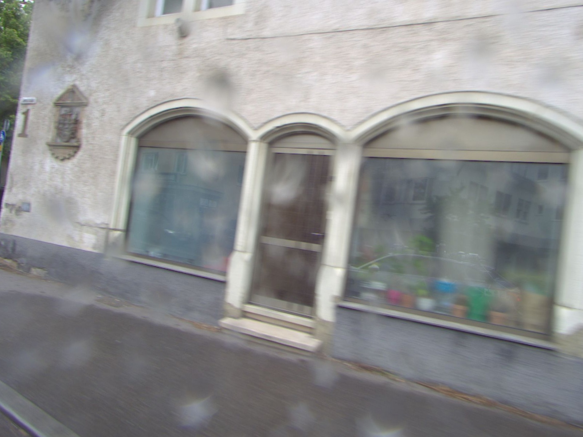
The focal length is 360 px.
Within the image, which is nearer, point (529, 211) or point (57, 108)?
point (529, 211)

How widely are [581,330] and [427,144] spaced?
2225 millimetres

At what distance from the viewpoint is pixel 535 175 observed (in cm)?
355

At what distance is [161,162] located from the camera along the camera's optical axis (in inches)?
242

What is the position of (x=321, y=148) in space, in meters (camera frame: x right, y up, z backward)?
(0.38, 0.83, -4.42)

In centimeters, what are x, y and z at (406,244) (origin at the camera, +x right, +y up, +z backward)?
(137, -29, -422)

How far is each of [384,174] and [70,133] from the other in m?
5.17

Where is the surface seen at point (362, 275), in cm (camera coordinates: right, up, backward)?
(84, -65, -421)

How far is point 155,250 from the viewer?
19.1 ft

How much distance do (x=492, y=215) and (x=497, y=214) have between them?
132 millimetres

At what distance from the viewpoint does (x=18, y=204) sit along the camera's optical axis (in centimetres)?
667

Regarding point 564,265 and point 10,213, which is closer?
point 564,265

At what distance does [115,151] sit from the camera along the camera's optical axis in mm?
5713

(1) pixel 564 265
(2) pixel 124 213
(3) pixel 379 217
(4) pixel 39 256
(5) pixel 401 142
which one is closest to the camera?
(1) pixel 564 265

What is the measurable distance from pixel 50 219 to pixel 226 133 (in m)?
3.59

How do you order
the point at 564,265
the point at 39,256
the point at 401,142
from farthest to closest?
the point at 39,256 → the point at 401,142 → the point at 564,265

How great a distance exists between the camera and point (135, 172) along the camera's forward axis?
5.77 metres

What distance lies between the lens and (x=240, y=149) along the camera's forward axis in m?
4.89

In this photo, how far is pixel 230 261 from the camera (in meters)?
4.65

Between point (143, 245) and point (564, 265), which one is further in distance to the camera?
point (143, 245)

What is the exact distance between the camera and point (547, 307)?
342cm

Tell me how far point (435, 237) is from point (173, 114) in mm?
4000

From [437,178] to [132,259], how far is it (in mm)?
4388
